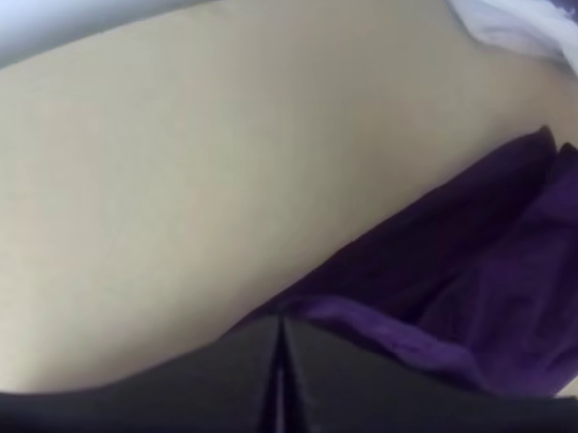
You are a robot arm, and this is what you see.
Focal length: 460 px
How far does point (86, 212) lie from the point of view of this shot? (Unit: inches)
Somewhere near 11.9 inches.
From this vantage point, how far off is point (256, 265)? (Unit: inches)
Estimated at 12.3 inches.
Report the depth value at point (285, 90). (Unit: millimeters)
Maybe 405 millimeters.
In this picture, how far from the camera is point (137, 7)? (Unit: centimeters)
The depth is 60.7 centimeters.
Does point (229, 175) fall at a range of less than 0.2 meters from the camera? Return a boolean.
false
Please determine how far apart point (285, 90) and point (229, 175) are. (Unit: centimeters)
About 11.2 centimeters.
